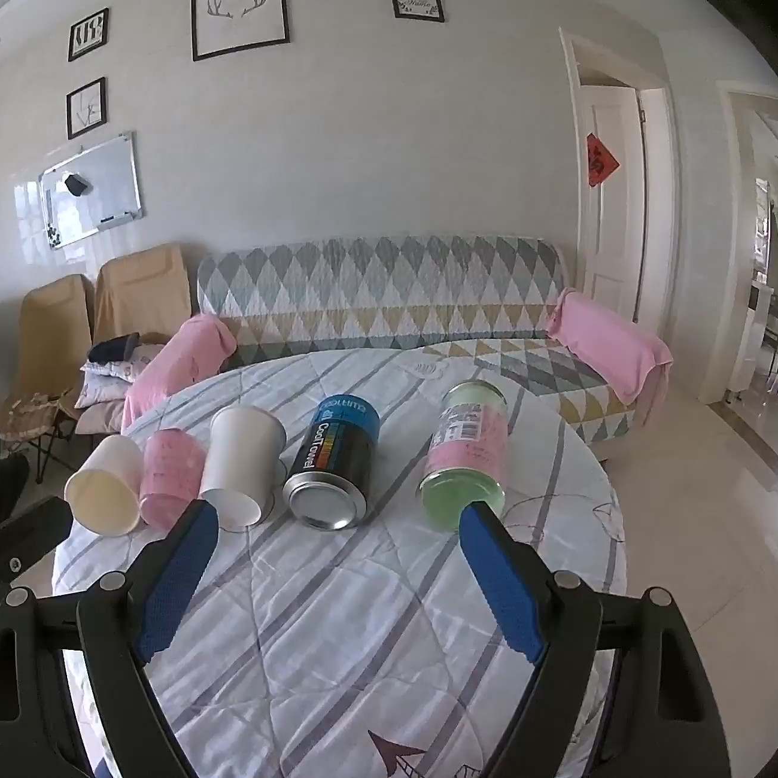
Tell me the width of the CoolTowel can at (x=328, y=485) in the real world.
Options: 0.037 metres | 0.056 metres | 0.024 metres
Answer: 0.056 metres
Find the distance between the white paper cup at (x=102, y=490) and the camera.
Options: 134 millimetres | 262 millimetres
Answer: 262 millimetres
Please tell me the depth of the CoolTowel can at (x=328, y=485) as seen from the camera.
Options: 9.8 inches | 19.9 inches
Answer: 9.8 inches
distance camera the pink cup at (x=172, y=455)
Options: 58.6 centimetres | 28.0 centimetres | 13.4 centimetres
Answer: 28.0 centimetres
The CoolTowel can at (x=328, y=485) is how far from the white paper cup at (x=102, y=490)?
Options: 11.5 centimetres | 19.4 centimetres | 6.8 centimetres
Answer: 19.4 centimetres
